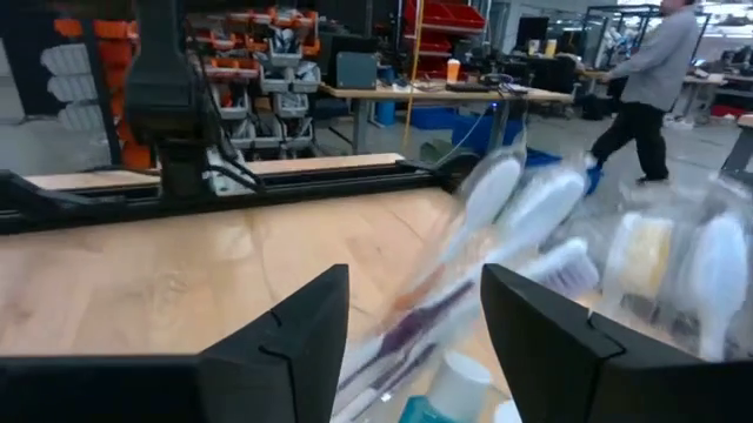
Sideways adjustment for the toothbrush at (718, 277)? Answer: The left/right gap between the gripper fingers and the toothbrush at (718, 277) measures 9.3 cm right.
